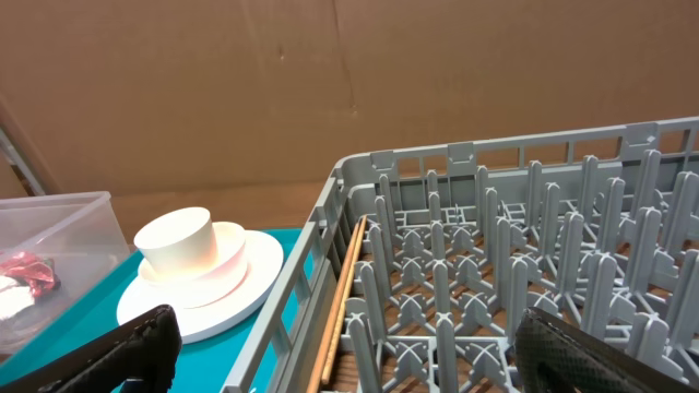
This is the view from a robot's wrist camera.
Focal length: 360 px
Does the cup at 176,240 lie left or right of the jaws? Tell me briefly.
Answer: For the cup at 176,240, it's left.
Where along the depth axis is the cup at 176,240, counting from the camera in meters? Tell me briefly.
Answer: Maybe 0.354 meters.
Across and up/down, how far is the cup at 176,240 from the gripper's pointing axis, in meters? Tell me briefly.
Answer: You'd move 0.172 meters to the left and 0.117 meters down.
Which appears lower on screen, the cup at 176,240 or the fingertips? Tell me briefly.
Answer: The fingertips are lower in the shot.
